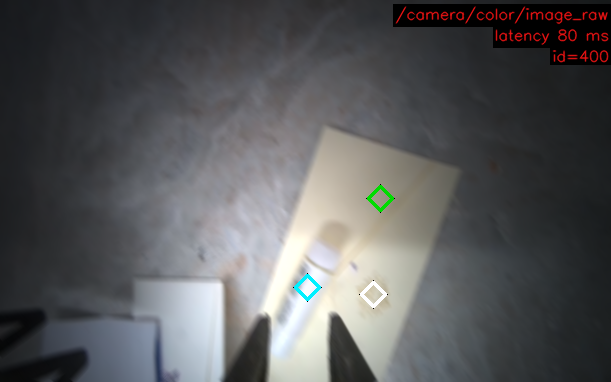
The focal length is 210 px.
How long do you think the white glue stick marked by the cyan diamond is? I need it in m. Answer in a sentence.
End to end, the white glue stick marked by the cyan diamond spans about 0.098 m.

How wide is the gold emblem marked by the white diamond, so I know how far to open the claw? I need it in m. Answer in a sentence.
The physical width of the gold emblem marked by the white diamond comes out to 0.024 m.

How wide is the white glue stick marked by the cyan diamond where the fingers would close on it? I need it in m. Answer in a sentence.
The width across the white glue stick marked by the cyan diamond works out to 0.023 m.

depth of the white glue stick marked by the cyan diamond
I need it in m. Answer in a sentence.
Measured from the camera, the white glue stick marked by the cyan diamond is 0.165 m away.

